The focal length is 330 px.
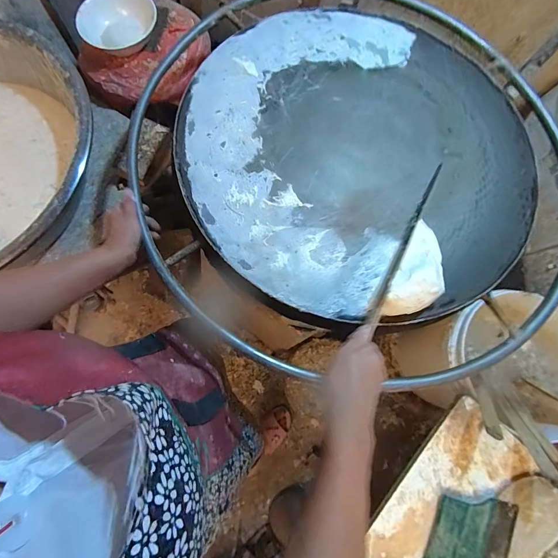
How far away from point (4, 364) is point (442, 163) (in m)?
0.653

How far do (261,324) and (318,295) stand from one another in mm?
673

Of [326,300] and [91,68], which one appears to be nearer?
[326,300]

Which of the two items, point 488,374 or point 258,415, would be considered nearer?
point 488,374

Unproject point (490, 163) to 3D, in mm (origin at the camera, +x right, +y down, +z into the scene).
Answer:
(372, -209, 608)

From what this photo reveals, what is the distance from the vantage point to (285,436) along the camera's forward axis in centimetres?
126.1

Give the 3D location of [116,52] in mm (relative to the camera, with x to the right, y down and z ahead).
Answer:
(-389, -541, 707)

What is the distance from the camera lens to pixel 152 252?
0.516 m

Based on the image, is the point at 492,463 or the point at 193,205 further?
the point at 492,463

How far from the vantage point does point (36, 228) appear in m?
0.525

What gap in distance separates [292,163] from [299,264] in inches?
7.01

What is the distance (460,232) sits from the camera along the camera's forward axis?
57.2 centimetres

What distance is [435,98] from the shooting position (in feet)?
2.066

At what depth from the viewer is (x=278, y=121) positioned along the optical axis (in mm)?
567

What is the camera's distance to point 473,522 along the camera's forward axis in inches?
25.10

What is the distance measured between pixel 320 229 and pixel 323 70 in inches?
13.03

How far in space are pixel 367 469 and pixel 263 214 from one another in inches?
14.10

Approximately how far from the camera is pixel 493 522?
643 millimetres

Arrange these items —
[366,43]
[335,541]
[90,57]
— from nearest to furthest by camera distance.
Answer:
[335,541] → [366,43] → [90,57]

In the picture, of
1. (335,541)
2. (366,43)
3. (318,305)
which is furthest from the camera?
(366,43)

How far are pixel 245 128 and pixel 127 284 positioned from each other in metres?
0.967

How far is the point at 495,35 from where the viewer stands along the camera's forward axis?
766 mm

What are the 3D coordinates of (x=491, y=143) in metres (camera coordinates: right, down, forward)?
(0.382, -0.251, 0.619)
